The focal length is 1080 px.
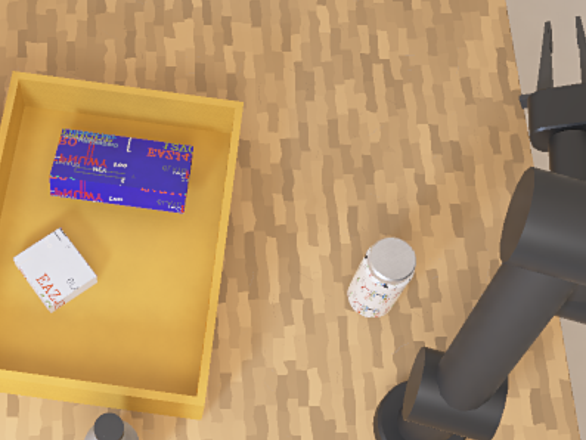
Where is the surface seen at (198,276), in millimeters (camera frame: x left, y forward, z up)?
(120, 1367, -72)

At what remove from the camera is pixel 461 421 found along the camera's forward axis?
3.728 ft

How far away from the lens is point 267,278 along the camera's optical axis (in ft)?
4.532

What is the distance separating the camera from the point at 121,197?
4.434 feet

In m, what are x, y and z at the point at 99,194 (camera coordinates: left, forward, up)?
(0.244, 1.349, 0.033)

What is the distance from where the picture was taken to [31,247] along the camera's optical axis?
4.355 ft

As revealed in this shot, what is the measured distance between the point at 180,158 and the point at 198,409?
32.9cm

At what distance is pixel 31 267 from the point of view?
1317 mm

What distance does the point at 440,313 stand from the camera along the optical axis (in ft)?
4.567

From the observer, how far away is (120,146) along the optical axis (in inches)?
54.31

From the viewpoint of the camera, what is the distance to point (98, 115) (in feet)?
4.717

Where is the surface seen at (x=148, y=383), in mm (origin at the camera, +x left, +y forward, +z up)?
(176, 1305, -199)

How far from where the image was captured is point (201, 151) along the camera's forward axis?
1.436m
